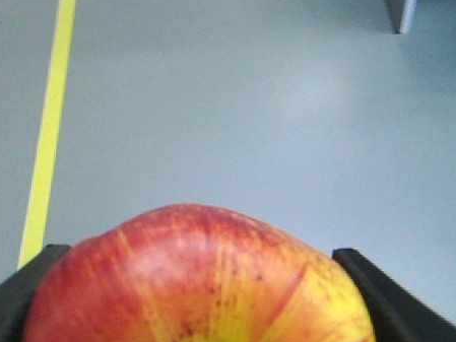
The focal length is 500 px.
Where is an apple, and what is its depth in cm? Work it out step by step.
Location: (195, 311)
Edge pixels: (30, 310), (366, 310)
Apparent span = 366 - 30 = 336 px
True span ~ 6.5 cm
Distance = focal length * true span / apparent span = 500 * 6.5 / 336 = 9.7 cm
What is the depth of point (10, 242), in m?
1.295
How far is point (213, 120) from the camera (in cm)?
135.6
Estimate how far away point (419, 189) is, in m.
1.153
